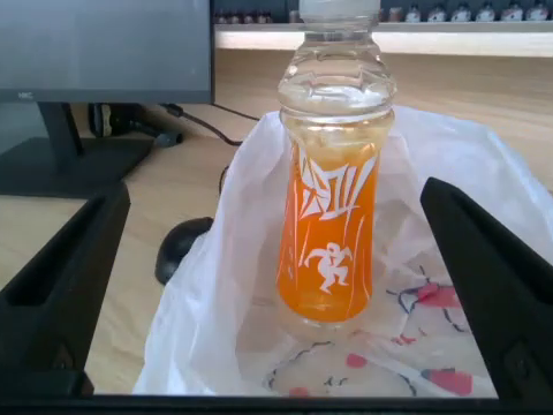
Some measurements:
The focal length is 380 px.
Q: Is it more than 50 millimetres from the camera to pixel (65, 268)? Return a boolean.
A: true
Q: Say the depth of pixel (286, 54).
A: Estimated at 507 millimetres.
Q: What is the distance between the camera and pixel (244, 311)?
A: It's 260 millimetres away.
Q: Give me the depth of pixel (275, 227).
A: Pixel (275, 227) sits about 342 millimetres away.
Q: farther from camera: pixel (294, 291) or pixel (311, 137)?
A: Pixel (294, 291), by depth.
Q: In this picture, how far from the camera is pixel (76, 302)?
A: Around 82 millimetres.
